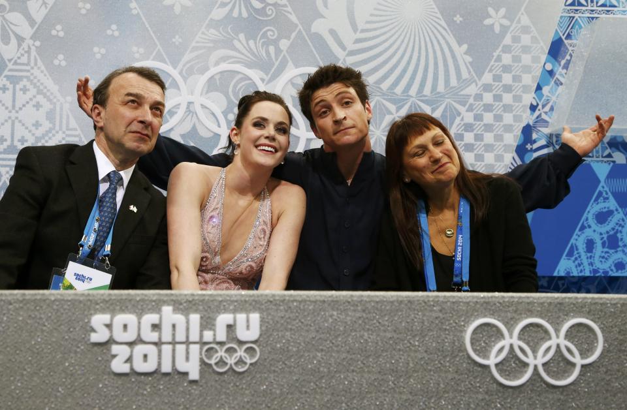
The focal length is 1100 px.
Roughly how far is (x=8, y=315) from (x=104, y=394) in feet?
0.75

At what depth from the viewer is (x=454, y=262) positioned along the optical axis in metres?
4.20

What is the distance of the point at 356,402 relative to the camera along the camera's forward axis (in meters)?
2.10

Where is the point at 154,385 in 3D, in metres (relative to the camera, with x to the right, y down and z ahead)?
(-0.30, 0.34, 2.07)

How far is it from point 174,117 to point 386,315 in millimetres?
4028

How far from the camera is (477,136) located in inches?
242

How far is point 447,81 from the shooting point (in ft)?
20.3

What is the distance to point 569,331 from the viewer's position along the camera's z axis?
7.11ft

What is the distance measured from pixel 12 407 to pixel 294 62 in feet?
13.9

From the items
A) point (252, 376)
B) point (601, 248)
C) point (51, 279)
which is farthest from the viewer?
point (601, 248)

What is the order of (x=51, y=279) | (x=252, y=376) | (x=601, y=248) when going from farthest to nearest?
(x=601, y=248) → (x=51, y=279) → (x=252, y=376)

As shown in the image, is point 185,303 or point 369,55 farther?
point 369,55

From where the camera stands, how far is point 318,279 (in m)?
4.50

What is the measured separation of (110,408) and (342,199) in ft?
8.87

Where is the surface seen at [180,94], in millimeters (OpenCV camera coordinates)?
(-718, -598, 5969)

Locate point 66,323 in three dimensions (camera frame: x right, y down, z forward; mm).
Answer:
(-457, 219, 2043)

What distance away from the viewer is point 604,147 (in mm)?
6219

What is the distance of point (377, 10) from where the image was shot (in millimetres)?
6223

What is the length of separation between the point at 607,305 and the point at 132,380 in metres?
0.93

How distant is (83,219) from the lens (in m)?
3.80

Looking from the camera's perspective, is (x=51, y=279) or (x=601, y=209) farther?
(x=601, y=209)

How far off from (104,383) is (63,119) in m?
3.98

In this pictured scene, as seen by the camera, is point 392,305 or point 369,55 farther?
point 369,55
